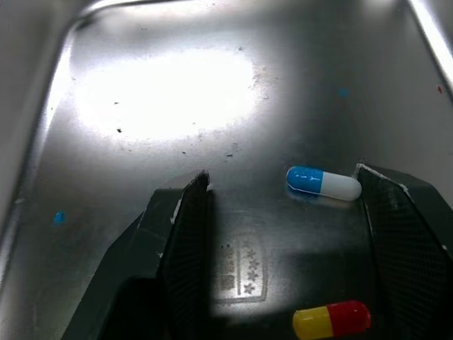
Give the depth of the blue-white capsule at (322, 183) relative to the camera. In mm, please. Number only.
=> 99
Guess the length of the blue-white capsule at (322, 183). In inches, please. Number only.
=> 0.9
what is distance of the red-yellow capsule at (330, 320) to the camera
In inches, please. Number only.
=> 3.2
